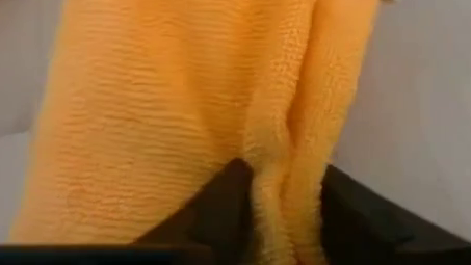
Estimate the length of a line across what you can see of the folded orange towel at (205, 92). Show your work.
Actual span ≈ 9.8 cm
Opposite edges: (52, 64), (344, 119)
Span in pixels = √((344 − 52)² + (119 − 64)²) = 297 px
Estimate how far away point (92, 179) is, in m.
0.105
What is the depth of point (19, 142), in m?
0.116
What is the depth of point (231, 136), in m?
0.110
